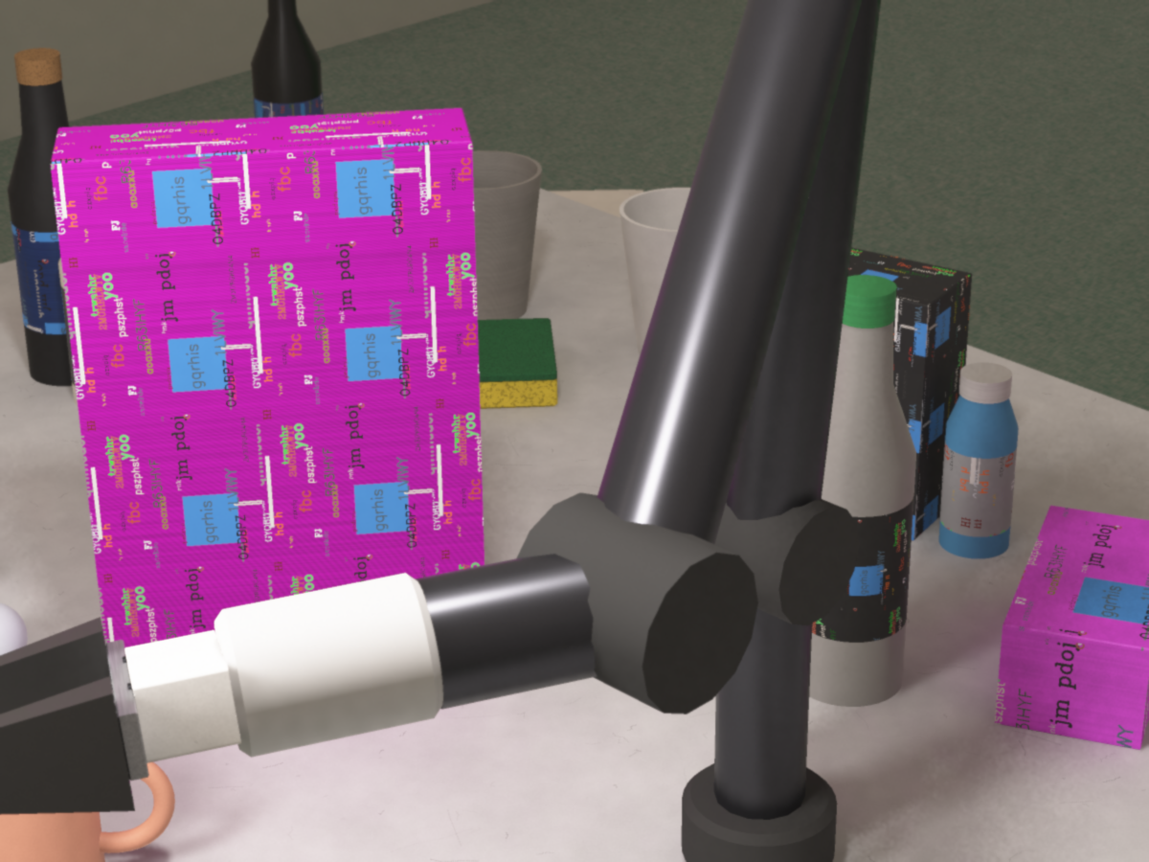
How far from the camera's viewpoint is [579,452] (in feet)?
5.001

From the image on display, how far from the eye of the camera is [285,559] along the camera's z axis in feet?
4.003

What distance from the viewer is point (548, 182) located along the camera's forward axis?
14.897 ft

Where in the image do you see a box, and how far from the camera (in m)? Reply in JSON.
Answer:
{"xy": [271, 356], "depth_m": 1.170}

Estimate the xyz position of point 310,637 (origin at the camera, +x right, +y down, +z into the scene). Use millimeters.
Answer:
(-83, 65, 729)

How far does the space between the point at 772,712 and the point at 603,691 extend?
20.8cm

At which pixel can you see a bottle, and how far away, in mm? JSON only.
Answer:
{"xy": [875, 500], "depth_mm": 1190}

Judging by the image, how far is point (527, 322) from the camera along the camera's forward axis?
1655 mm

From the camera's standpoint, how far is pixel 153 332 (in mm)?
1156

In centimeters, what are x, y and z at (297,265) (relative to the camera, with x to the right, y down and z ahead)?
(-13.8, -8.2, 115.0)

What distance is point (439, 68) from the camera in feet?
17.182

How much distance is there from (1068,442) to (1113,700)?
0.364m

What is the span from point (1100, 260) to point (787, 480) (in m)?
3.250

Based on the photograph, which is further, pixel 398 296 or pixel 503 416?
pixel 503 416

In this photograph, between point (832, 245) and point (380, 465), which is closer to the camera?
point (832, 245)

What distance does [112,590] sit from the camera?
121.5cm

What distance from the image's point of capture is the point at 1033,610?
121.2 centimetres

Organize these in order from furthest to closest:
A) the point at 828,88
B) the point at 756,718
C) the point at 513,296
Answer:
1. the point at 513,296
2. the point at 756,718
3. the point at 828,88

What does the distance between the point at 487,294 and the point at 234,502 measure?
0.534m
